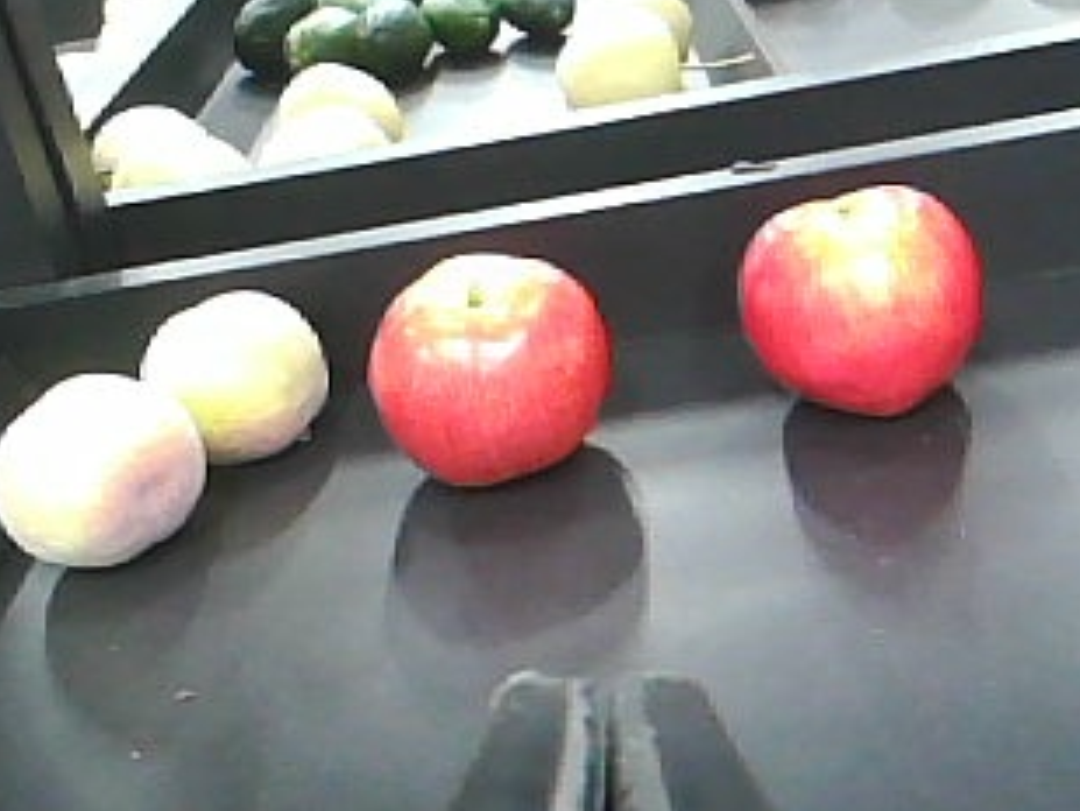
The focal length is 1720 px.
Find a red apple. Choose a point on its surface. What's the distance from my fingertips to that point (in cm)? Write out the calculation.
Where the fingertips would meet: pixel (597, 808), depth ≈ 12.0 cm
Red apple: pixel (491, 354), depth ≈ 67.6 cm
Forward = object depth − fingertip depth = 67.6 − 12.0 = 55.6 cm
Right of the fingertips ≈ -4.1 cm
Down from the fingertips ≈ -3.9 cm
Straight-line distance = √(forward² + right² + down²) = √(55.6² + (-4.1)² + (-3.9)²) = 55.9 cm
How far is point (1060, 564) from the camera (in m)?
0.59
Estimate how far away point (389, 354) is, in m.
0.70
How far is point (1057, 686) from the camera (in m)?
0.54
